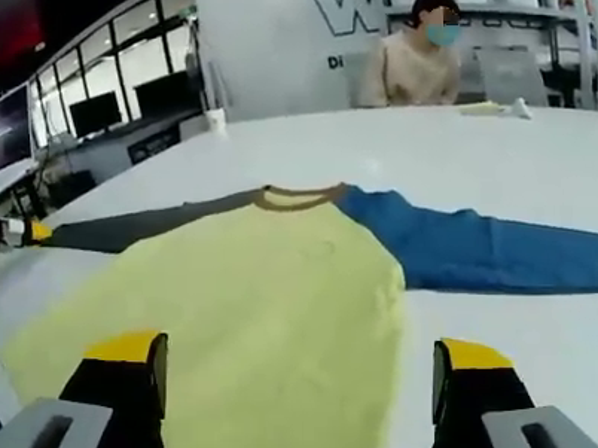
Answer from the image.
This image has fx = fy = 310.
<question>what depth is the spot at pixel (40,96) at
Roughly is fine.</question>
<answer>Approx. 422 centimetres</answer>
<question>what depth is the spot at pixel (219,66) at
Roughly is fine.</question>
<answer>Approx. 257 centimetres</answer>
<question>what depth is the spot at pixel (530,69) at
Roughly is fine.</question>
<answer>Approx. 128 centimetres</answer>
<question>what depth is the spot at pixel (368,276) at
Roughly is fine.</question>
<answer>Approx. 28 centimetres</answer>
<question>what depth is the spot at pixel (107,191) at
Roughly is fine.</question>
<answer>Approx. 71 centimetres</answer>
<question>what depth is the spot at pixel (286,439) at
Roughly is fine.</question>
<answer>Approx. 16 centimetres</answer>
